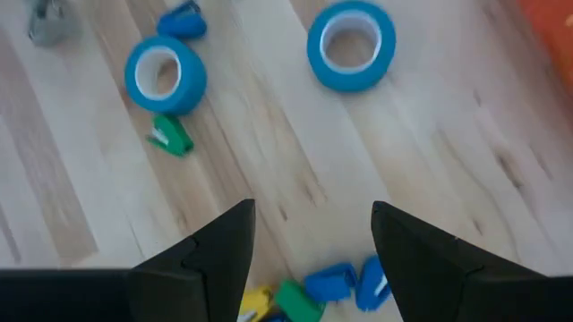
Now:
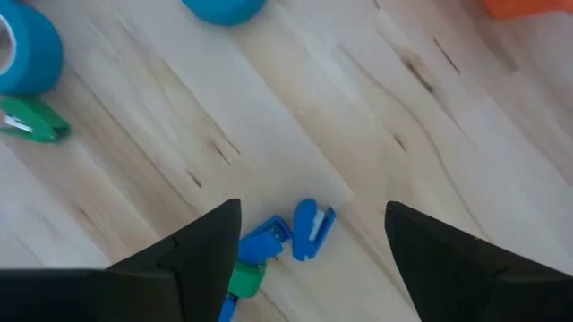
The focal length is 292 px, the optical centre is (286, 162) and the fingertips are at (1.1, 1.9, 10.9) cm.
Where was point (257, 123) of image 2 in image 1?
[348, 177]
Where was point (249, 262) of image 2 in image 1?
[315, 299]
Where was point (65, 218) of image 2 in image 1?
[169, 218]
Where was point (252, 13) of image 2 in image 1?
[365, 86]
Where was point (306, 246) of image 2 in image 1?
[370, 298]
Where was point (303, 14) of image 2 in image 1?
[410, 97]
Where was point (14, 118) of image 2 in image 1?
[159, 131]
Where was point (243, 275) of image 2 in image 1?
[308, 309]
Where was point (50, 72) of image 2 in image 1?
[193, 100]
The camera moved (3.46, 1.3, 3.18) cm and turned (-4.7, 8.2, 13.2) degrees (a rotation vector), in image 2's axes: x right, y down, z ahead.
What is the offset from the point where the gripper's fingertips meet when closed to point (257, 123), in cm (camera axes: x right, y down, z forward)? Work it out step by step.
In image 1: (348, 177)
Lens distortion: small
Corrected for the turn = (348, 177) rotated by (4.7, -8.2, -13.2) degrees = (305, 144)
Disparity in x = 305 − 257 = 48 px
Pixels from centre = 305 − 286 = 19 px
Depth = (focal length × move right − pixels from centre × move ahead) ÷ disparity = (292 × 3.46 − 19 × 3.18) ÷ 48 = (1010.32 − 60.42) ÷ 48 = 949.9 ÷ 48 = 19.8 cm
Right of the camera = (x − centre x) × depth ÷ focal length = (257 − 286) × 19.8 ÷ 292 = -2.0 cm
Down from the camera = (y − centre y) × depth ÷ focal length = (123 − 162) × 19.8 ÷ 292 = -2.6 cm
From the fingertips = (right, down, depth) − fingertips = (-2.0, -2.6, 19.8) − (1.1, 1.9, 10.9) = (-3.1, -4.5, 8.9) cm
Would the fingertips close on that exact spot? no
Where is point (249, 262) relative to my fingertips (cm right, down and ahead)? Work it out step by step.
In image 1: (315, 299)
Lens distortion: small
Corrected for the turn = (315, 299) rotated by (4.7, -8.2, -13.2) degrees = (300, 265)
Disparity in x = 300 − 249 = 51 px
Pixels from centre = 300 − 286 = 14 px
Depth = (focal length × move right − pixels from centre × move ahead) ÷ disparity = (292 × 3.46 − 14 × 3.18) ÷ 51 = (1010.32 − 44.52) ÷ 51 = 965.8 ÷ 51 = 18.9 cm
Right of the camera = (x − centre x) × depth ÷ focal length = (249 − 286) × 18.9 ÷ 292 = -2.4 cm
Down from the camera = (y − centre y) × depth ÷ focal length = (262 − 162) × 18.9 ÷ 292 = 6.5 cm
From the fingertips = (right, down, depth) − fingertips = (-2.4, 6.5, 18.9) − (1.1, 1.9, 10.9) = (-3.5, 4.6, 8.0) cm
Would the fingertips close on that exact spot? no
